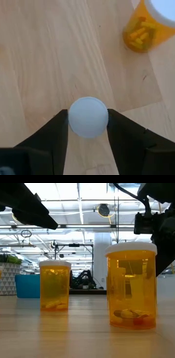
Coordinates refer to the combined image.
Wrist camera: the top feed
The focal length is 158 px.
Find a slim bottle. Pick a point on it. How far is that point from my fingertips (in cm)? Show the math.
Where the fingertips would meet: at (86, 115), depth ≈ 10.9 cm
Slim bottle: at (88, 116), depth ≈ 9.9 cm
Ahead = object depth − fingertip depth = 9.9 − 10.9 = -1.0 cm
Right of the fingertips ≈ 0.0 cm
Down from the fingertips ≈ -0.1 cm
Total distance = √(ahead² + right² + down²) = √((-1.0)² + 0.0² + (-0.1)²) = 1.0 cm
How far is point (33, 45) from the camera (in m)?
0.167
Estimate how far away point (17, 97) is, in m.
0.161
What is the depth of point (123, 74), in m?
0.162
